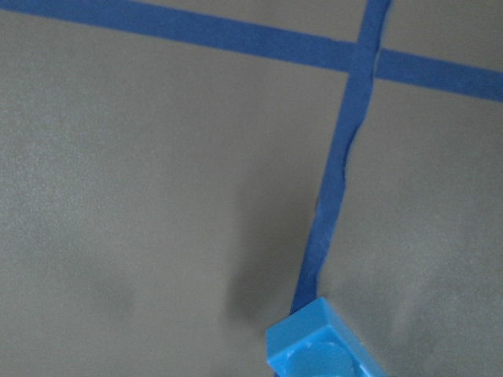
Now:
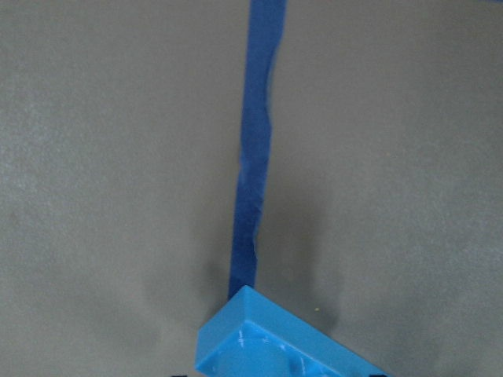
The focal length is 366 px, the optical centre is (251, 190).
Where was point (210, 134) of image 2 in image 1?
[293, 186]
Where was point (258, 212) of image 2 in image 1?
[322, 253]
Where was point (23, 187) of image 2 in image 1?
[134, 214]
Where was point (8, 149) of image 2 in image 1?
[130, 183]
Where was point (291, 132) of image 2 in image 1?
[358, 190]
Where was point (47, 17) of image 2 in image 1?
[185, 88]
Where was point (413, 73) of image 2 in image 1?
[461, 153]
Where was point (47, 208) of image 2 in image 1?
[150, 233]
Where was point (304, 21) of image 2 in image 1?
[380, 108]
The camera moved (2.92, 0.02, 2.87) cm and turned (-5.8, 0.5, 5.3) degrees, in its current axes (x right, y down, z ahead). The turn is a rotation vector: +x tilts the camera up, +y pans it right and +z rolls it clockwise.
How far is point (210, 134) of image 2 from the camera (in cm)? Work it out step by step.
In image 1: (293, 186)
Lens distortion: small
Without the rotation = (293, 186) rotated by (5.8, -0.5, -5.3) degrees = (288, 145)
Disparity in x = 288 − 210 = 78 px
Pixels from centre = 288 − 251 = 37 px
Depth = (focal length × move right − pixels from centre × move ahead) / disparity = (366 × 2.92 − 37 × 2.87) / 78 = (1068.72 − 106.19) / 78 = 962.53 / 78 = 12.3 cm
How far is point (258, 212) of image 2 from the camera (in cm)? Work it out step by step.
In image 1: (322, 253)
Lens distortion: small
Without the rotation = (322, 253) rotated by (5.8, -0.5, -5.3) degrees = (322, 209)
Disparity in x = 322 − 258 = 64 px
Pixels from centre = 322 − 251 = 71 px
Depth = (focal length × move right − pixels from centre × move ahead) / disparity = (366 × 2.92 − 71 × 2.87) / 64 = (1068.72 − 203.77) / 64 = 864.95 / 64 = 13.5 cm
